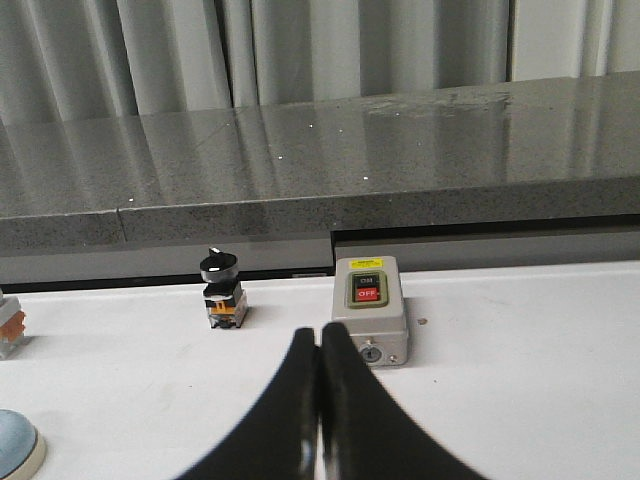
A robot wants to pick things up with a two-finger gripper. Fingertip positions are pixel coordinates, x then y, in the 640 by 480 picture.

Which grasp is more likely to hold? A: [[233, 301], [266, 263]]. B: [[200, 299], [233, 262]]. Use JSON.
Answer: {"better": "B", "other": "misses"}

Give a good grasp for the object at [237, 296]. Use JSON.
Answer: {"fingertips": [[192, 287], [252, 273]]}

